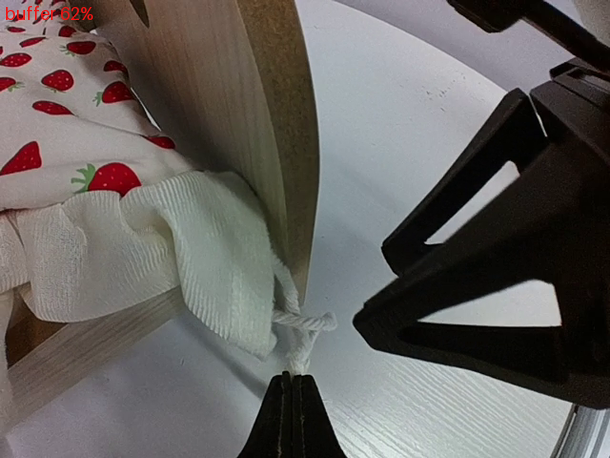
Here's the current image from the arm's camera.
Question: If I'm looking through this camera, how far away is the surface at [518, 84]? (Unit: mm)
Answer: 414

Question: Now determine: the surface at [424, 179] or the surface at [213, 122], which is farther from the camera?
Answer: surface at [424, 179]

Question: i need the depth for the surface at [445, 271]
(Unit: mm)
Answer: 65

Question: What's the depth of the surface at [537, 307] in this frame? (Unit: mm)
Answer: 218

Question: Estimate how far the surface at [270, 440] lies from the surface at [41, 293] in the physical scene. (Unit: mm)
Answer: 73

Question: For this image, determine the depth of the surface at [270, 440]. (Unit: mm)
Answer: 61

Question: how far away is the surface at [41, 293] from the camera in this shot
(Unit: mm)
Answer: 71

